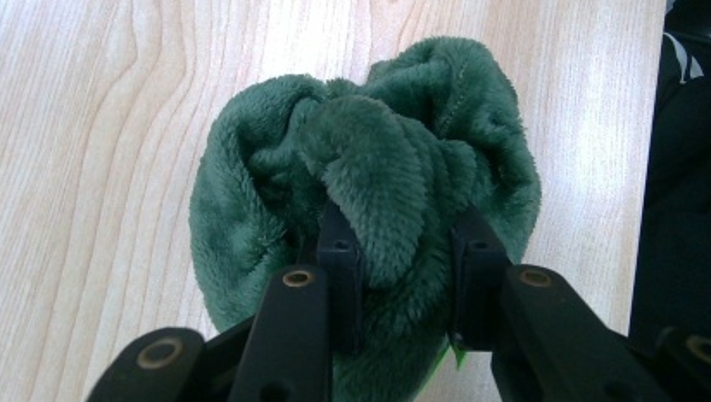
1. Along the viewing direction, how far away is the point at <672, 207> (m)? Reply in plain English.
The range from the camera to the point at <672, 207> is 0.211m.
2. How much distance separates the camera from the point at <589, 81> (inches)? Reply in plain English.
Along the camera's viewing axis, the point at <589, 81> is 7.0in out.
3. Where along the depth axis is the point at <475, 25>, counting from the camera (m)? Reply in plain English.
From where the picture was taken, the point at <475, 25> is about 0.180m away.
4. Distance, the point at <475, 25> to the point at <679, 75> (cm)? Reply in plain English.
Going straight from the point at <475, 25> to the point at <679, 75> covers 18.7cm.
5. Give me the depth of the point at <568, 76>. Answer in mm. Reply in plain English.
From the lens, the point at <568, 76> is about 179mm away.
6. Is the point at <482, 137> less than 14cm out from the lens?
yes
